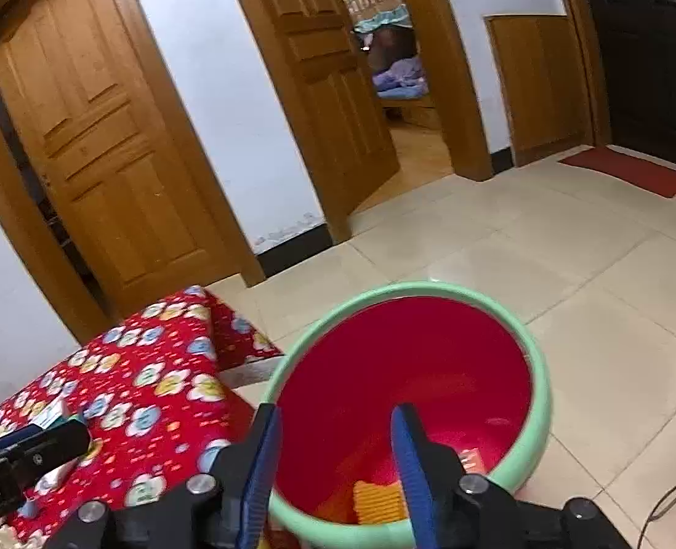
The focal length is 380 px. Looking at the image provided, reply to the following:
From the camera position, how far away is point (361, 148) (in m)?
2.118

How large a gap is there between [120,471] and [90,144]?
1.767 metres

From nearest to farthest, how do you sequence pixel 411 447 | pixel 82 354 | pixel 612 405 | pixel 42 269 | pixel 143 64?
pixel 411 447 < pixel 82 354 < pixel 612 405 < pixel 143 64 < pixel 42 269

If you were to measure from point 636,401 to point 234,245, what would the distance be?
1.567 meters

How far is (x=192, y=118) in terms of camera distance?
1343mm

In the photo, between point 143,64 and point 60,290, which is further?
point 60,290

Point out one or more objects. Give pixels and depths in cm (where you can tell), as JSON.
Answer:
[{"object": "closed panelled wooden door", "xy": [100, 148], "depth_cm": 147.7}, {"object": "dark entrance door", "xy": [633, 26]}, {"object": "low wooden wall panel", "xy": [538, 80], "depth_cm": 175.0}, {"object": "red doormat", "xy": [628, 170], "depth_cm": 157.9}, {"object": "red green-rimmed bin", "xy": [413, 359], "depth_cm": 38.5}]

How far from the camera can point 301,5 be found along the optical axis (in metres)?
1.637

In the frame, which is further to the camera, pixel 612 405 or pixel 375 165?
pixel 375 165

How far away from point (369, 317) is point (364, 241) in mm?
1375

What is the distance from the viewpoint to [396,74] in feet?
12.321

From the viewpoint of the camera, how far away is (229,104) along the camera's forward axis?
1371 millimetres

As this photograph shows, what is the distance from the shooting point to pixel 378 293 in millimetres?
363

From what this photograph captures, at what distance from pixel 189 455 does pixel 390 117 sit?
13.368ft

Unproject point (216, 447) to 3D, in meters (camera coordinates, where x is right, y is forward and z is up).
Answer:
(-0.090, 0.248, -0.126)

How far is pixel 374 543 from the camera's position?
168 millimetres

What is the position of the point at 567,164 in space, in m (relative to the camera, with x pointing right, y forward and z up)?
(1.311, 1.829, 0.674)

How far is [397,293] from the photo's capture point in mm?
358
